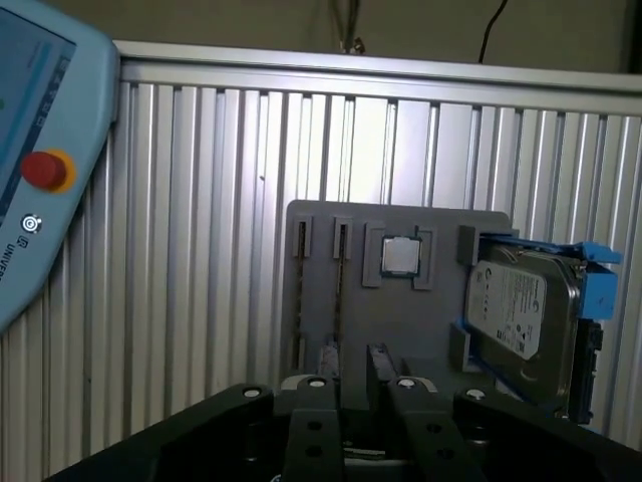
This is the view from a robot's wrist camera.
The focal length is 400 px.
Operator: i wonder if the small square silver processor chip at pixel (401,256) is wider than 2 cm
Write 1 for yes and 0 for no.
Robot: 1
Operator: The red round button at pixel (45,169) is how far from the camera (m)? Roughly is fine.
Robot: About 0.32 m from the camera.
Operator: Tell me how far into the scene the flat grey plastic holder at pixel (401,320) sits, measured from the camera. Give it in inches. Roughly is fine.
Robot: About 15 in.
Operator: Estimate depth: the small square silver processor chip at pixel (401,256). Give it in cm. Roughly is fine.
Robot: I'd estimate 36 cm.
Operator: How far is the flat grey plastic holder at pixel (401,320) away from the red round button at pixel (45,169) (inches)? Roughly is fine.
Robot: I get 13 in.
